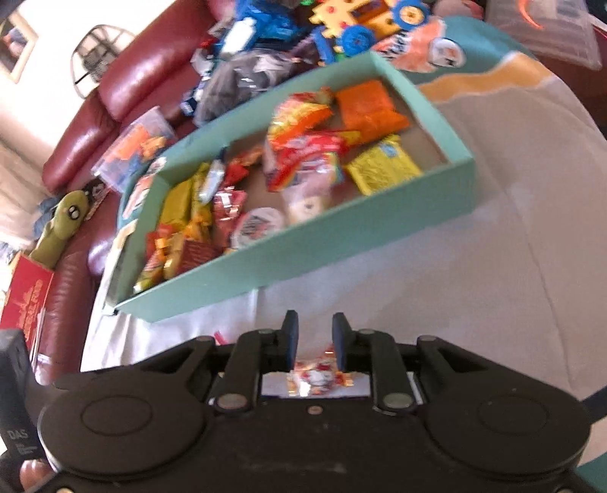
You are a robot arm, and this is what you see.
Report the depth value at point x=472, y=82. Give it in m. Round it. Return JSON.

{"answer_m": 0.27}

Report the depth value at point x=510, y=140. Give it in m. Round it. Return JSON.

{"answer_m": 0.21}

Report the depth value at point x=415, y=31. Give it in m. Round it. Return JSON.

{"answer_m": 0.32}

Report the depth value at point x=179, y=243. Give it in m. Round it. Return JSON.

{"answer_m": 0.28}

